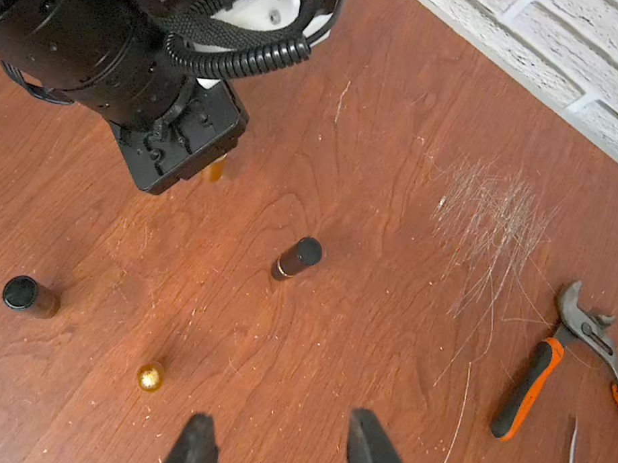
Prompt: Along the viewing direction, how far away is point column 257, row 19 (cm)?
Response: 17.9 cm.

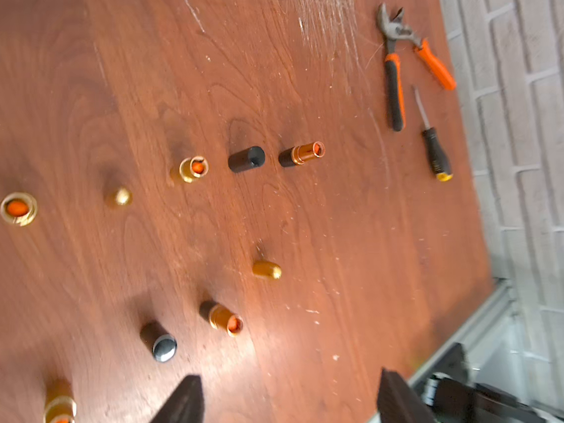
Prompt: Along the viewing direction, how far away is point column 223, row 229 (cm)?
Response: 36.0 cm.

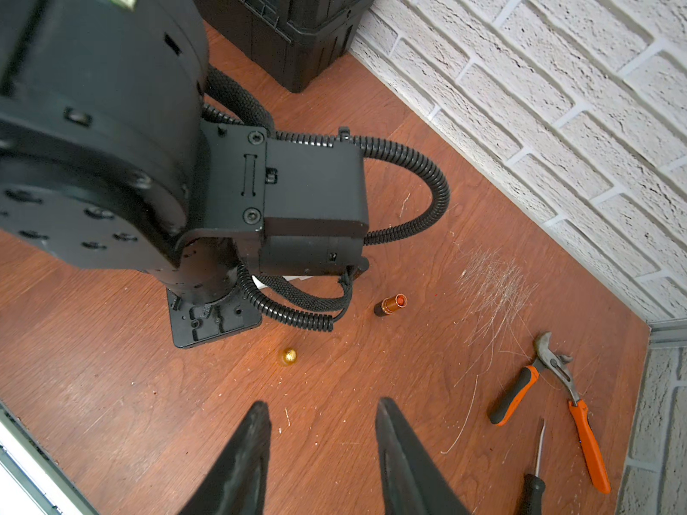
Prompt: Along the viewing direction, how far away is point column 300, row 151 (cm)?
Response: 12.7 cm.

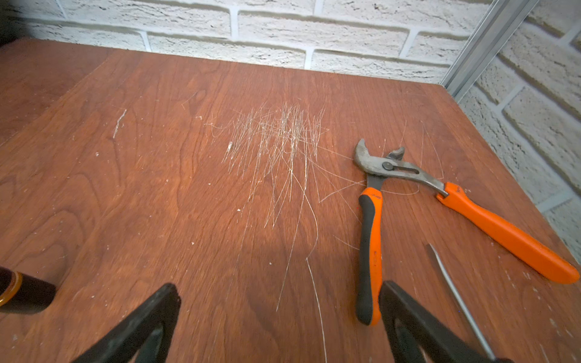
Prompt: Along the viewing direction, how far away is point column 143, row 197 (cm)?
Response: 18.8 cm.

